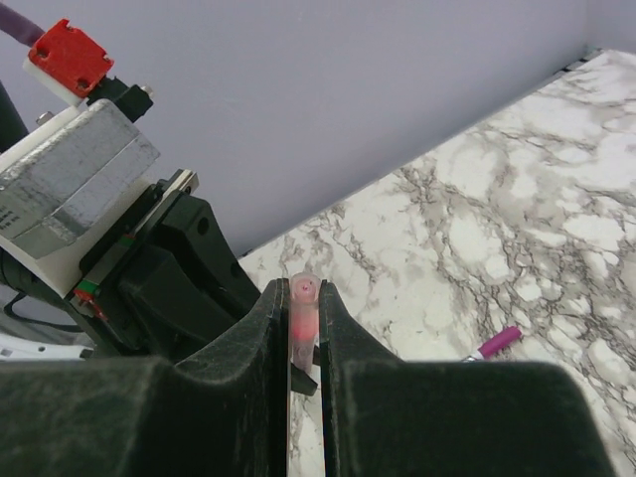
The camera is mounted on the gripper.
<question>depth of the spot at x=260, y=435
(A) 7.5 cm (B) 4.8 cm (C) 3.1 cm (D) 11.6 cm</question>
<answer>A</answer>
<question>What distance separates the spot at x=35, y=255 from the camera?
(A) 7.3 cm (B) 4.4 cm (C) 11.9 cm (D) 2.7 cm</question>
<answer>C</answer>
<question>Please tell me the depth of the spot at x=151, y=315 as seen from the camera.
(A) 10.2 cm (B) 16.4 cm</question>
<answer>B</answer>
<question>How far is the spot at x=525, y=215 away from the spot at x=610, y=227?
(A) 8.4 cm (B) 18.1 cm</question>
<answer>A</answer>
